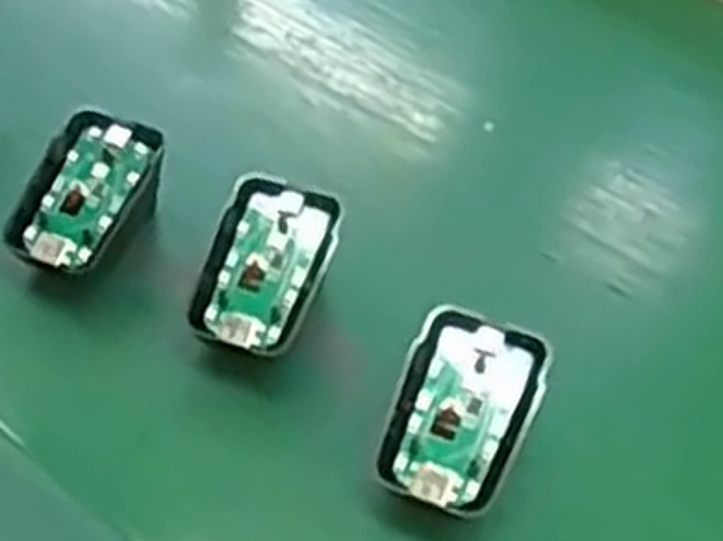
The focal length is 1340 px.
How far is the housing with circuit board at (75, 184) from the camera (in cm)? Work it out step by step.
Edges: (130, 122), (51, 273)
Real size ≈ 6.9 cm
Size in the image = sqrt((130 - 51)^2 + (273 - 122)^2) = 170 px
Depth = focal length * real size / size in the image = 1340 * 6.9 / 170 = 54.4 cm
